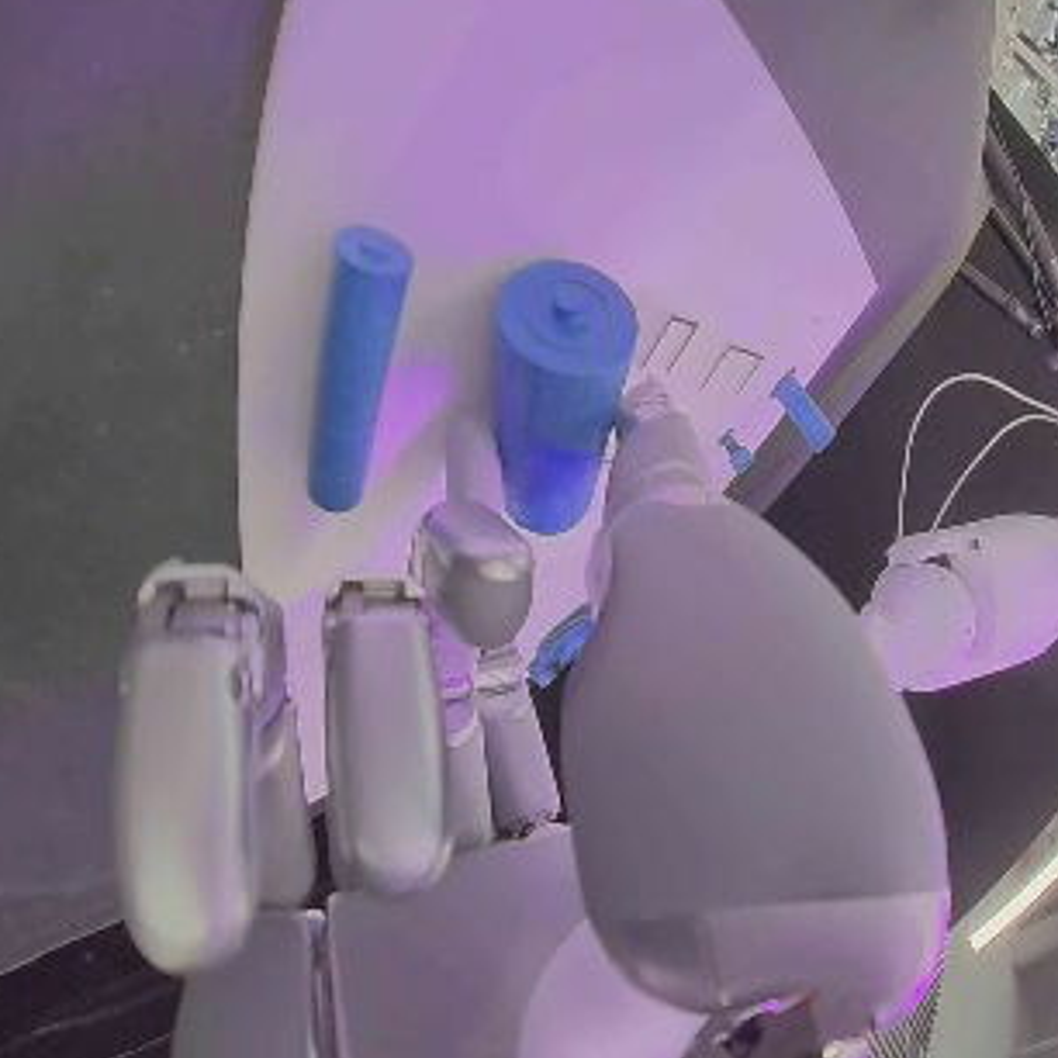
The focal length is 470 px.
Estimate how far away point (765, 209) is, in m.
0.144
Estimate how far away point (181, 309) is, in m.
0.062
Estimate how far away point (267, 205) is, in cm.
6.0
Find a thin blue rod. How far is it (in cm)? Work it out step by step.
Pixel: (357, 364)
Edges: (340, 508), (376, 231)
Size in pixels = sqrt((376 - 340)^2 + (508 - 231)^2) = 279 px
Real size: about 4.9 cm
Distance = focal length * real size / size in pixels = 470 * 4.9 / 279 = 8.3 cm
